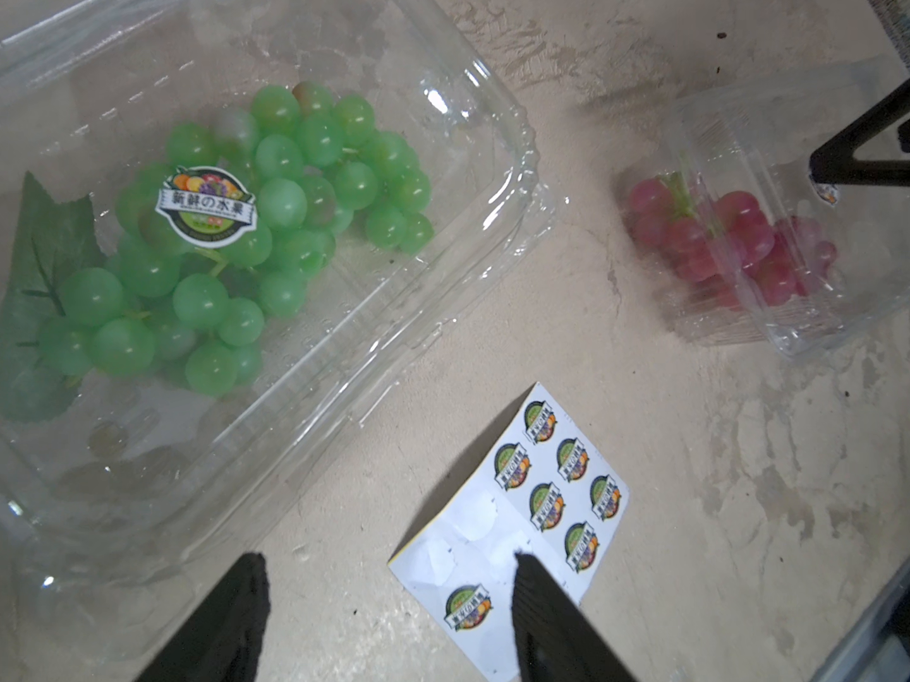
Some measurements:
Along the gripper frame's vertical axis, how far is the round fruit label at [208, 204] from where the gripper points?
Move the gripper 6.6cm up.
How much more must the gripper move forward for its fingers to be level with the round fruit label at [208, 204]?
Close to 5.5cm.
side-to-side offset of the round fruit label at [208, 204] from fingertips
5.0cm left, more or less.
